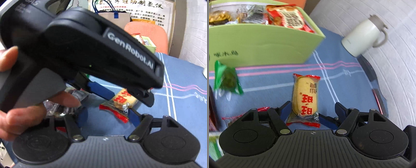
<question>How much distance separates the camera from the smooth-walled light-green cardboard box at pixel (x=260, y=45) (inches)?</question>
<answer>5.0</answer>
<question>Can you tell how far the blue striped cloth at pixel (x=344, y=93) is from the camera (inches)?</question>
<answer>10.8</answer>
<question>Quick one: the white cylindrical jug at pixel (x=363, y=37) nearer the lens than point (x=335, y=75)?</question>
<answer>no</answer>
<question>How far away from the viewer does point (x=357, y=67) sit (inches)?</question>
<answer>17.3</answer>
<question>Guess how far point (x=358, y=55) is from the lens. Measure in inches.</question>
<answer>19.5</answer>
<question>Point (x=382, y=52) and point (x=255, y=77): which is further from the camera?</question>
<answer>point (x=382, y=52)</answer>
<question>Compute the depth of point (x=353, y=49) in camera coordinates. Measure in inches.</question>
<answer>18.1</answer>
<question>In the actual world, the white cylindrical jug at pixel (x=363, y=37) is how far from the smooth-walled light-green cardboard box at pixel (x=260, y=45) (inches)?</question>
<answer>17.9</answer>
